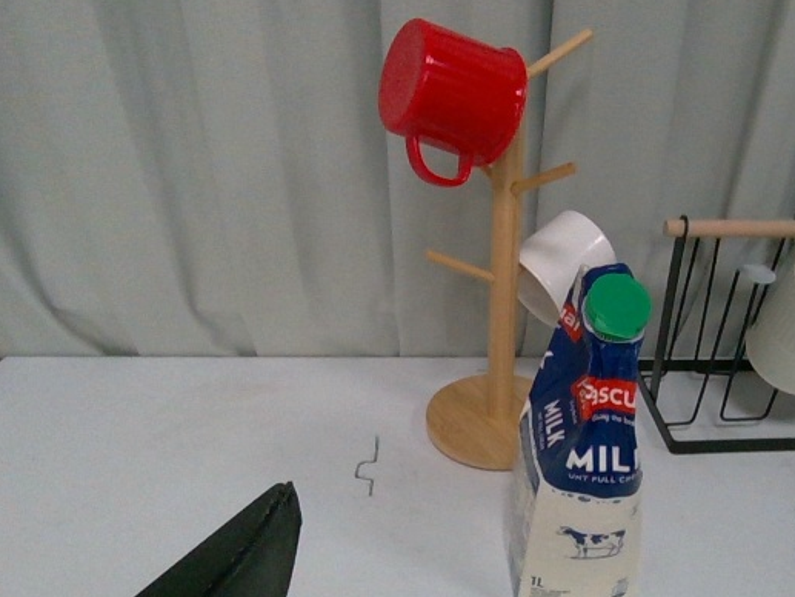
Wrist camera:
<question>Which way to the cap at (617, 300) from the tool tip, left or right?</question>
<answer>Right for the cap at (617, 300).</answer>
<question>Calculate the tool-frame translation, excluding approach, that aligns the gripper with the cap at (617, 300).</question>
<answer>Aligning the claw with the cap at (617, 300) in the gripper's frame takes 5.3 cm right and 4.8 cm down.</answer>
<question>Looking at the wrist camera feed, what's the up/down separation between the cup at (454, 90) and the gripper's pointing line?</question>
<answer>Jog 2.9 cm up.</answer>
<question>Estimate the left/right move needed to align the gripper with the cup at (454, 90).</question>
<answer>2.5 cm left to line up with the cup at (454, 90).</answer>
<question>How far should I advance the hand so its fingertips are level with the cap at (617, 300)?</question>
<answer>The cap at (617, 300) is 18.1 cm ahead.</answer>
